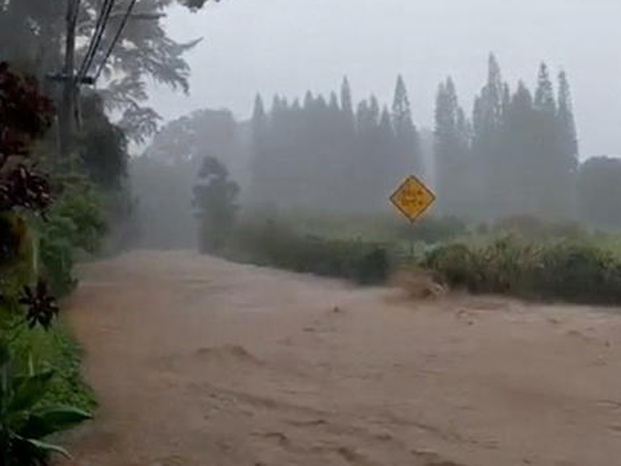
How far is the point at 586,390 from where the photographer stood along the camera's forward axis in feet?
21.4

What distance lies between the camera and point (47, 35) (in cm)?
2078

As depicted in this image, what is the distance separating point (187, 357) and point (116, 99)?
22.6 m

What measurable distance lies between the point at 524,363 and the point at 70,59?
11222 millimetres

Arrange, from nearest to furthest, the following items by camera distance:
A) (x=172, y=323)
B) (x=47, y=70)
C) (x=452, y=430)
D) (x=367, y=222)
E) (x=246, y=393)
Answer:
(x=452, y=430), (x=246, y=393), (x=172, y=323), (x=367, y=222), (x=47, y=70)

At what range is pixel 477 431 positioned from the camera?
5293 millimetres

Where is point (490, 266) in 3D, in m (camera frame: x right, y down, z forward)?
(2.69, 0.50, 13.25)

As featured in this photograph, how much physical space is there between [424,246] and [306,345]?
6.28 m

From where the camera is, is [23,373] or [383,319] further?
[383,319]

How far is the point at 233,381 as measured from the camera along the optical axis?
22.2 feet

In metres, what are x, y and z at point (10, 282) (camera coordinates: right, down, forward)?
(-1.74, 0.29, 5.02)

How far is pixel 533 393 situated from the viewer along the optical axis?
6373 millimetres

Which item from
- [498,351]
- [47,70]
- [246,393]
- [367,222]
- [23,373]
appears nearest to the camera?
[23,373]

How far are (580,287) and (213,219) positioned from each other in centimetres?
1492

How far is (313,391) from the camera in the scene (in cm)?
644

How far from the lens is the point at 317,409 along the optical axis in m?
5.85

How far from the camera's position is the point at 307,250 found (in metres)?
17.8

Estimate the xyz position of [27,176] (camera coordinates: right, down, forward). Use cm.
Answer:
(-148, -29, 454)

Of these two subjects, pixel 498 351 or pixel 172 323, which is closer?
pixel 498 351

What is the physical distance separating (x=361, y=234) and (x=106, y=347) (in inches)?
324

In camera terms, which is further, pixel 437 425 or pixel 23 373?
pixel 437 425

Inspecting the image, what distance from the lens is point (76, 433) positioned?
4.92 meters

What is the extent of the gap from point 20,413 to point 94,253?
11.2 meters
